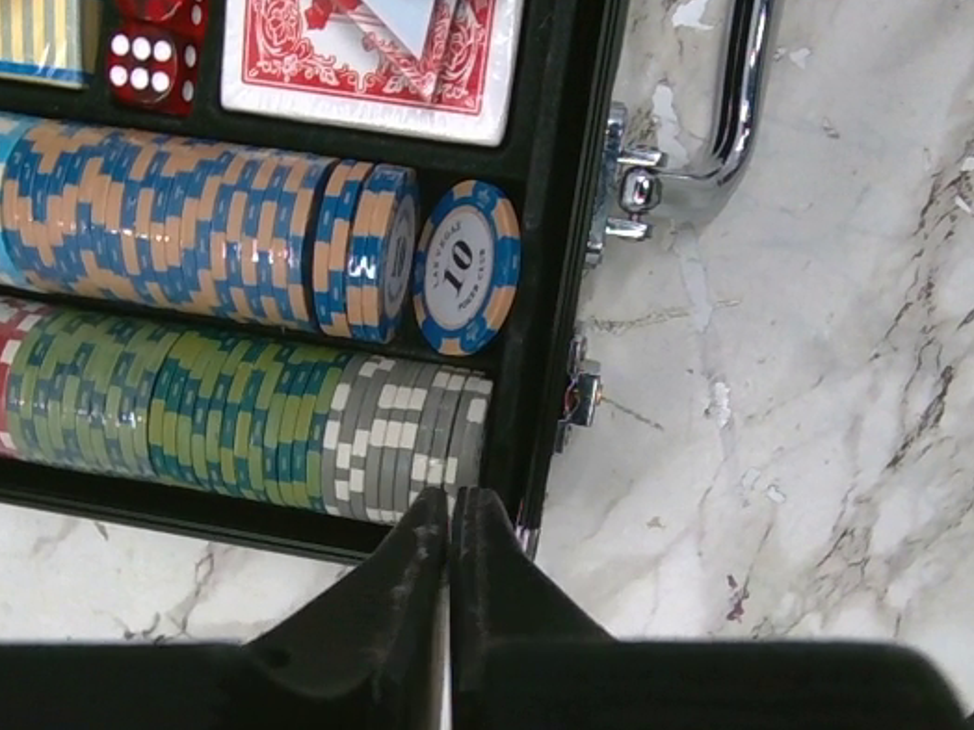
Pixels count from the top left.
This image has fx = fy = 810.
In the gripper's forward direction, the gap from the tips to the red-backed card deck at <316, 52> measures 4 in.
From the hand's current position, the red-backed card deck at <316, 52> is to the left.
